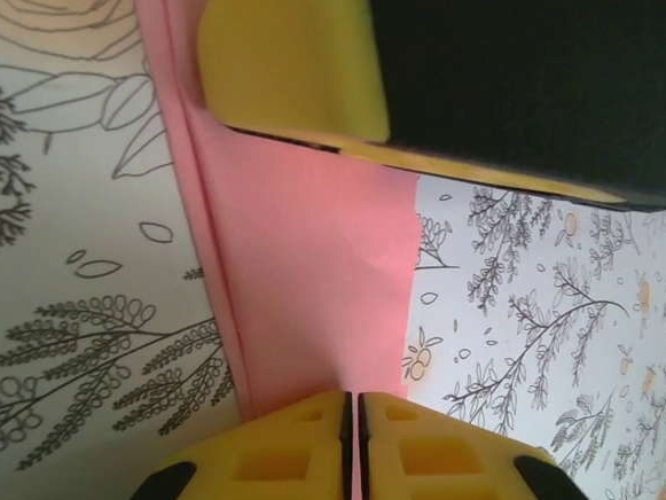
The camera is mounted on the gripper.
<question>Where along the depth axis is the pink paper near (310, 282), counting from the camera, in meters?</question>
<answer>0.092</answer>
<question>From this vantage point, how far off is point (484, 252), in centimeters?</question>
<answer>13.2</answer>
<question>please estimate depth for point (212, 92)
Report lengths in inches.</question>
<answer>2.8</answer>
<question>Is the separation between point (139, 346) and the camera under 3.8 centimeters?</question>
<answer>no</answer>
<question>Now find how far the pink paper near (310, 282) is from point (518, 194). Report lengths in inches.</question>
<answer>3.4</answer>
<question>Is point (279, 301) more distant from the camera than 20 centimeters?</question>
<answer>no</answer>
